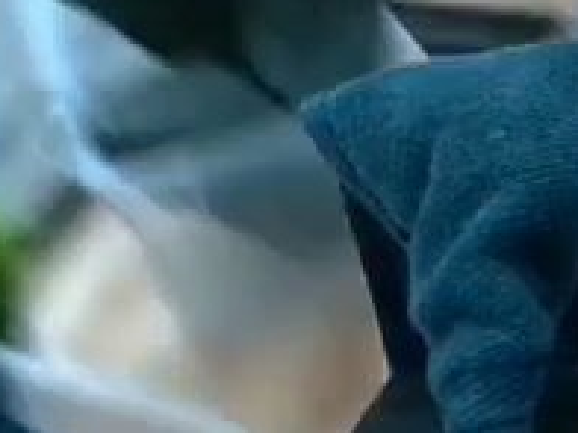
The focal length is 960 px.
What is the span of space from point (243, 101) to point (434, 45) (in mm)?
297

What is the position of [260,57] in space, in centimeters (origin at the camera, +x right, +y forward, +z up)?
(-1.3, 51.9, 8.4)

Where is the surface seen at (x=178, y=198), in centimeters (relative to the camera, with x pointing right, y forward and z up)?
(-5.2, 47.3, 0.8)

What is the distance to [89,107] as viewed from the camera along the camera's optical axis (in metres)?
0.532

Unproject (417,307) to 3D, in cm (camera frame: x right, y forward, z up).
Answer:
(1.4, 9.9, -1.0)

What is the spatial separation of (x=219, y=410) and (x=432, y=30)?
1.263ft

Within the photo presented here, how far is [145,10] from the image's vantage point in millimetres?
538

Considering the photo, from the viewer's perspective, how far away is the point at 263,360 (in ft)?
1.830

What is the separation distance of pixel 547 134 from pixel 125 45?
48.9 centimetres

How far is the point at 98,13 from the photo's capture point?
0.535 m

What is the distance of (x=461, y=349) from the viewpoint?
0.093 metres

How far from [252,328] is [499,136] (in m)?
0.474

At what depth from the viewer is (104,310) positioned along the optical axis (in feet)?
2.002

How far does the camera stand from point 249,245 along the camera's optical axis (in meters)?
0.525

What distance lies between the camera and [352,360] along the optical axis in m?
0.547

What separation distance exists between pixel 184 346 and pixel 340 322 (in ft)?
0.307

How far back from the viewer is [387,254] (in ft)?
0.378
